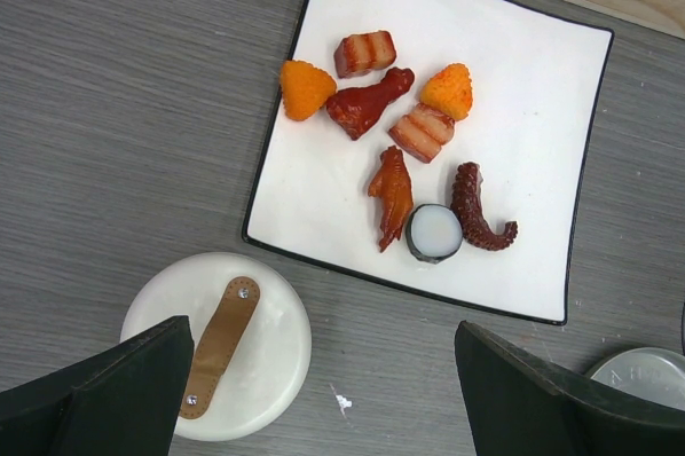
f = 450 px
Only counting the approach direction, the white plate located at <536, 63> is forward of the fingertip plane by 23.1cm.
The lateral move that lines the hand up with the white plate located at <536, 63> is 14.6cm to the right.
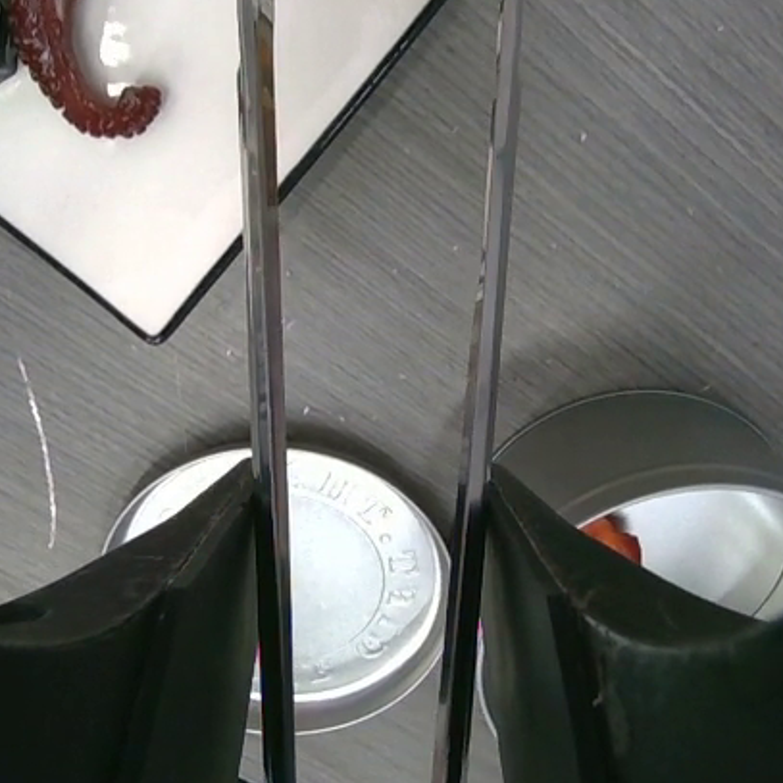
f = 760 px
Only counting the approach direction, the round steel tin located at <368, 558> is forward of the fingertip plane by 5.7cm.
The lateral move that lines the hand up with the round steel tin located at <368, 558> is 0.3cm to the left.
